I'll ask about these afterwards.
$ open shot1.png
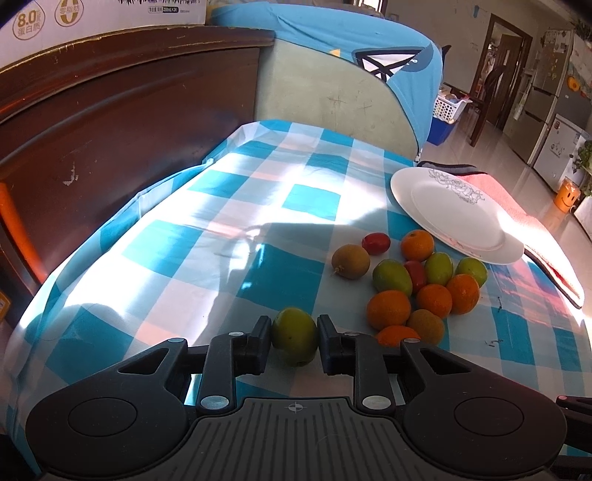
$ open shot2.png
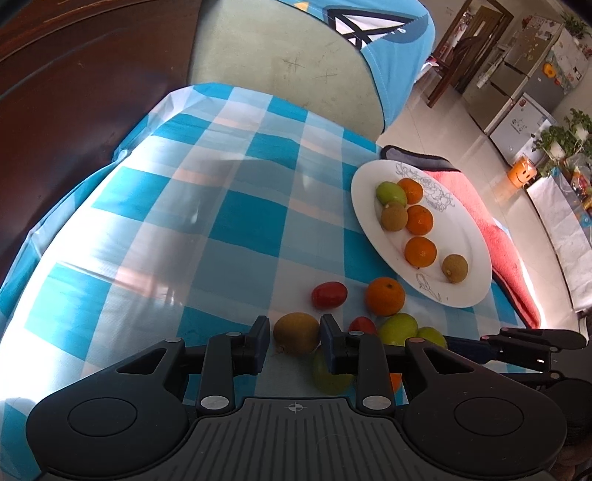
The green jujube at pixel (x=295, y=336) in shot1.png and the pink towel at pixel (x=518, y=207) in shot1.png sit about 16.9 inches from each other.
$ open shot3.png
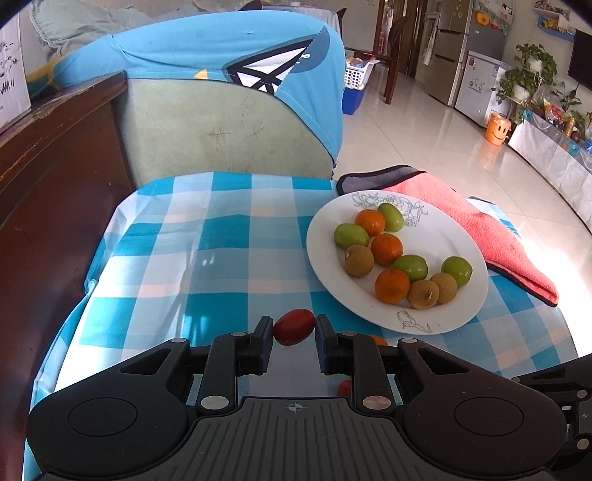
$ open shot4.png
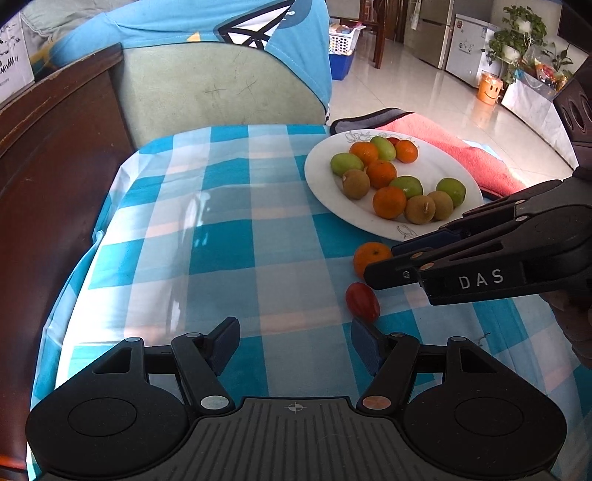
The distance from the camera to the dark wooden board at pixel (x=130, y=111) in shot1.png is 7.1 inches.
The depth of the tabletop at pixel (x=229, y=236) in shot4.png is 9.5 inches.
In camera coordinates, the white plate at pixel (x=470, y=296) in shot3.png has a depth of 9.2 inches.
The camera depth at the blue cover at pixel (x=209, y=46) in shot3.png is 9.8 inches.
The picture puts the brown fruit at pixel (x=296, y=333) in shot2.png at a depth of 6.0 inches.
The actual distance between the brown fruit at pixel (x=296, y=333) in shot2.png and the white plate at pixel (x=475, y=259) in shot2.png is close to 10.2 inches.
